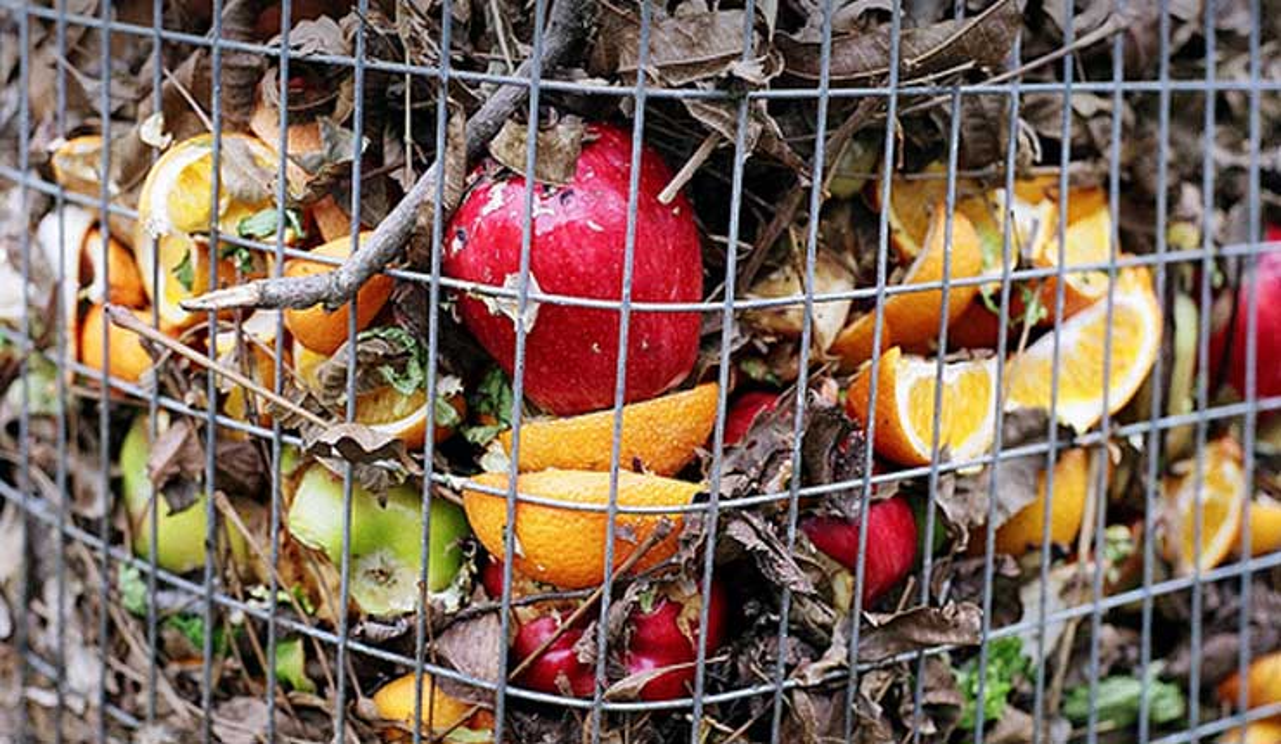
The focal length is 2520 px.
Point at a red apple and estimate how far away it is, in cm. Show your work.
Location: (582, 274)
Edges: (492, 166), (641, 398)
Size in the image = sqrt((641 - 492)^2 + (398 - 166)^2) = 276 px
Real size ≈ 8.9 cm
Distance = focal length * real size / size in the image = 2520 * 8.9 / 276 = 81.3 cm
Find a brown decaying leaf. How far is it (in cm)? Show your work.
Location: (920, 630)
Edges: (859, 641), (980, 618)
Size in the image = sqrt((980 - 859)^2 + (641 - 618)^2) = 123 px
Real size ≈ 4.2 cm
Distance = focal length * real size / size in the image = 2520 * 4.2 / 123 = 86.0 cm
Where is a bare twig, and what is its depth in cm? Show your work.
Location: (206, 362)
Edges: (108, 310), (328, 426)
Size in the image = sqrt((328 - 108)^2 + (426 - 310)^2) = 249 px
Real size ≈ 8.4 cm
Distance = focal length * real size / size in the image = 2520 * 8.4 / 249 = 85.0 cm
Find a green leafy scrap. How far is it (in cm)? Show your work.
Location: (1126, 701)
Edges: (1063, 705), (1183, 698)
Size in the image = sqrt((1183 - 1063)^2 + (705 - 698)^2) = 120 px
Real size ≈ 4.7 cm
Distance = focal length * real size / size in the image = 2520 * 4.7 / 120 = 98.7 cm
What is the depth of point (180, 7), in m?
0.922
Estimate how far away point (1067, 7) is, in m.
0.899
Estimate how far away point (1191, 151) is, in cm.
99.6
